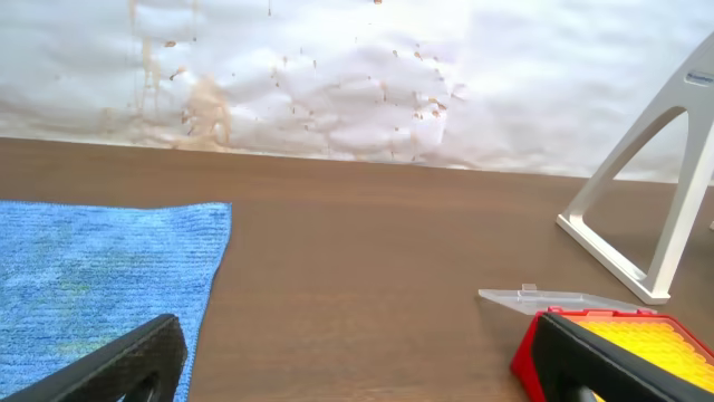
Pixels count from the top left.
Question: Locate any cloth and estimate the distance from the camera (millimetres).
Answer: (89, 279), 312mm

